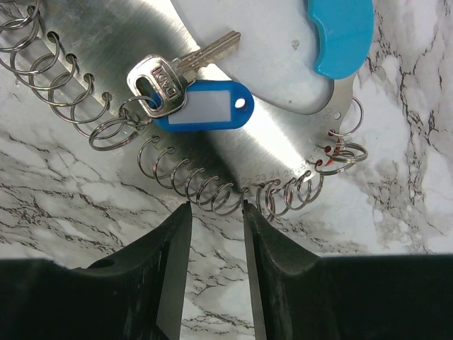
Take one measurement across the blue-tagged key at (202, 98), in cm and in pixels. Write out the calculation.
Actual size ≈ 2.3 cm
Edges: (202, 80), (204, 131)
Size in pixels = √((204 - 202)² + (131 - 80)²) = 51 px
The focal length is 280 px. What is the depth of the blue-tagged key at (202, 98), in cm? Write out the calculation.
Distance from the camera = focal length × actual size / size in pixels = 280 × 2.3 / 51 = 12.6 cm
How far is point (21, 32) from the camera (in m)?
0.110
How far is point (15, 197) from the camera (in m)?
0.139
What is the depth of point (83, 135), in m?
0.133
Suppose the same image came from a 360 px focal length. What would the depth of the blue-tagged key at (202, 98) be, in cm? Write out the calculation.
Distance from the camera = focal length × actual size / size in pixels = 360 × 2.3 / 51 = 16.2 cm
